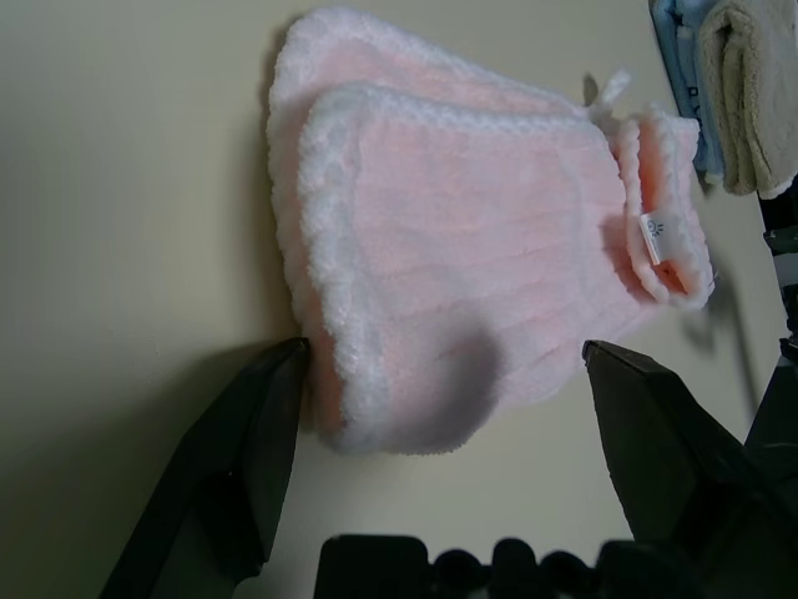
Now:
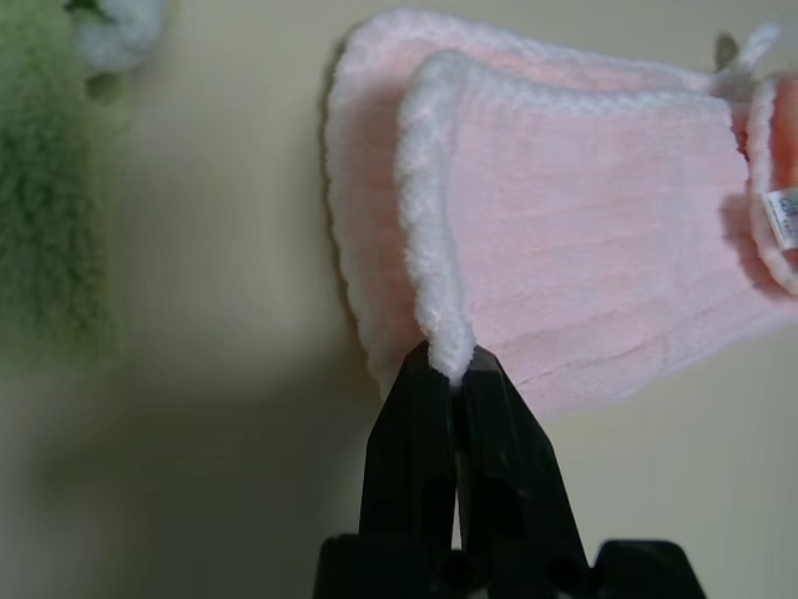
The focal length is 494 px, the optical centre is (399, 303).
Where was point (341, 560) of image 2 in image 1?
on the gripper
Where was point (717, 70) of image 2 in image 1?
[586, 105]
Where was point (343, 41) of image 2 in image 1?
[283, 32]
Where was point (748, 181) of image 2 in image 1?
[625, 204]
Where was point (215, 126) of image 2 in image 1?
[144, 109]
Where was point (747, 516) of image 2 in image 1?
hidden
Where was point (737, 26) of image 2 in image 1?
[596, 69]
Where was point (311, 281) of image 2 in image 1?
[257, 292]
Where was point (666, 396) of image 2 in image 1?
[562, 394]
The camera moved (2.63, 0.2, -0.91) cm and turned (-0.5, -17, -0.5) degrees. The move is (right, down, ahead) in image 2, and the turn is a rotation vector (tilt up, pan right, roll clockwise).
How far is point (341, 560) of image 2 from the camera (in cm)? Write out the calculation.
In image 1: it moves with the camera, so can't triangulate
Estimated depth: about 5.8 cm
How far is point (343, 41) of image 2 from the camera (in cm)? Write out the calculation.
In image 1: (283, 32)
Lens distortion: small
Without the rotation = (283, 32) rotated by (0.5, 17, 0.5) degrees = (434, 33)
Disparity in x = 434 - 343 = 91 px
Pixels from centre = 434 - 399 = 35 px
Depth = (focal length * move right - pixels from centre * move ahead) / disparity = (494 * 2.63 - 35 * (-0.91)) / 91 = (1299.22 - (-31.85)) / 91 = 1331.07 / 91 = 14.6 cm
